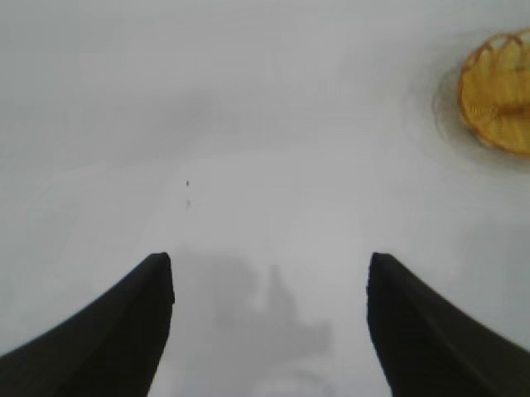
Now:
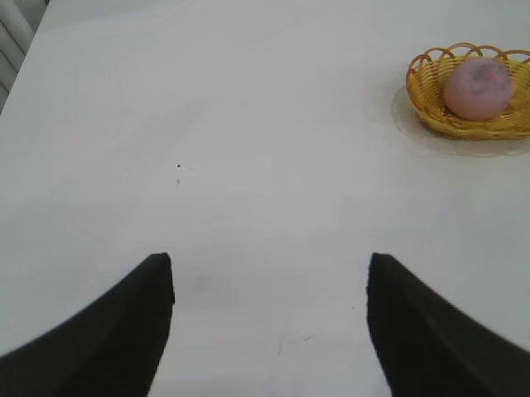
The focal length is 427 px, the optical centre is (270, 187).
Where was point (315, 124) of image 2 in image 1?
[340, 46]
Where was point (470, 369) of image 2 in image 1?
on the gripper
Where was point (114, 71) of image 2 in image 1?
out of view
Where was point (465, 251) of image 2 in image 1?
[497, 216]
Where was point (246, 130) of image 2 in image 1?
[256, 53]
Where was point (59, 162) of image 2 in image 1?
[41, 93]
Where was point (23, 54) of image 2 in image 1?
out of view
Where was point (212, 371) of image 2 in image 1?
[224, 338]
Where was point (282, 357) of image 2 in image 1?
[294, 326]
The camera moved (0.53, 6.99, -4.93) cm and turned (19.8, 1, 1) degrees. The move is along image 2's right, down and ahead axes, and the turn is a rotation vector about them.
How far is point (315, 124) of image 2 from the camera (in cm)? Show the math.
Match in image 1: (340, 46)
Lens distortion: small
Without the rotation = (340, 46) rotated by (-19.8, -1, -1) degrees = (328, 197)
Shift in y = 197 - 124 = 73 px
Pixels from centre = 197 - 187 = 10 px
Depth = (focal length · move down - pixels from centre · move ahead) / shift = (427 · 6.99 - 10 · (-4.93)) / 73 = (2984.73 - (-49.3)) / 73 = 3034.03 / 73 = 41.6 cm
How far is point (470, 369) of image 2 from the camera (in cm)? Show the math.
Match in image 1: it moves with the camera, so can't triangulate
Depth ≈ 6.8 cm
